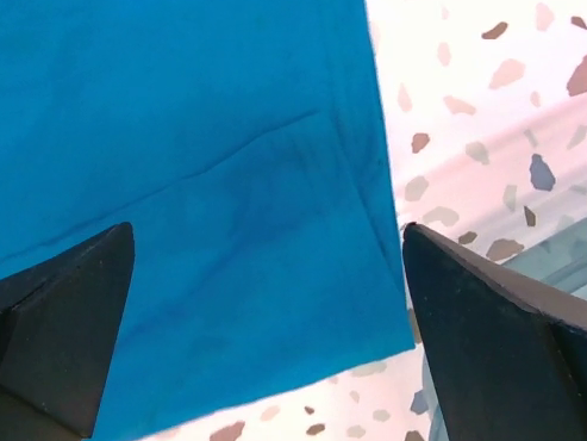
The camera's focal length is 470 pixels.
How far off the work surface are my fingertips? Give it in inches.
The tool tip's height over the work surface is 3.1 inches.
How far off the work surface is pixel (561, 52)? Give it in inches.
Measured up from the work surface, pixel (561, 52) is at 0.0 inches.
